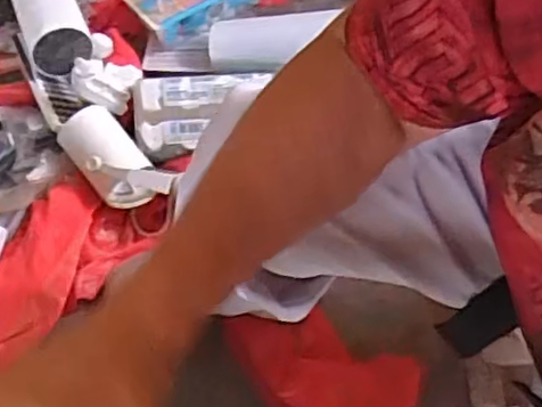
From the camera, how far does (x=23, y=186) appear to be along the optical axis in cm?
84.1

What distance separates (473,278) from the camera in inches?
18.50

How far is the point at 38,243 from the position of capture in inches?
31.77

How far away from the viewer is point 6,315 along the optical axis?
78.6 cm

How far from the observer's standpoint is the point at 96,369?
0.237 metres

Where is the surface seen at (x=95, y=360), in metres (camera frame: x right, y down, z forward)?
(-0.059, 0.052, 0.239)

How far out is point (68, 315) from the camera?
79.8cm

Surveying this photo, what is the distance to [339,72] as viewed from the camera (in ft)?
1.167

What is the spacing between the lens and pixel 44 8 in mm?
853

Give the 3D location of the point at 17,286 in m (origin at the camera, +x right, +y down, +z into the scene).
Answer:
(-0.285, 0.092, 0.790)

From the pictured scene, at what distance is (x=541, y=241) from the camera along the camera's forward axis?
0.326 m

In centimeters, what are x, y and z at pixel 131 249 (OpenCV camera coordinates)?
(-16.6, 5.3, 83.5)
